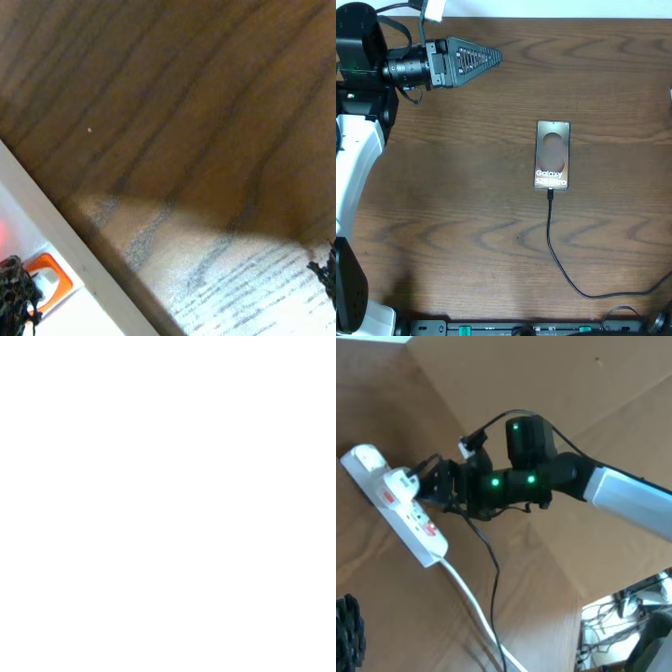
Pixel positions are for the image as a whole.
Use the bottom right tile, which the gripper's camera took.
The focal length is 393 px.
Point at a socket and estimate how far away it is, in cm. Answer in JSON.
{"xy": [400, 501], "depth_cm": 54.8}
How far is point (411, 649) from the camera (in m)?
0.497
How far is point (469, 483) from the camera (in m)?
0.598
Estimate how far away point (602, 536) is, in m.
0.997
